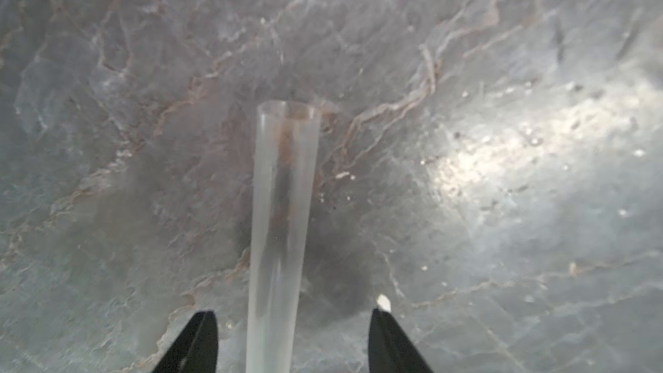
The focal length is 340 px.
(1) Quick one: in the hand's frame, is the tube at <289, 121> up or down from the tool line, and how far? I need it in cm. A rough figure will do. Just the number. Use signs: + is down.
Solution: -5
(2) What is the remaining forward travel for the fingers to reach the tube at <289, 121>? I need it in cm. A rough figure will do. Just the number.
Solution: 2
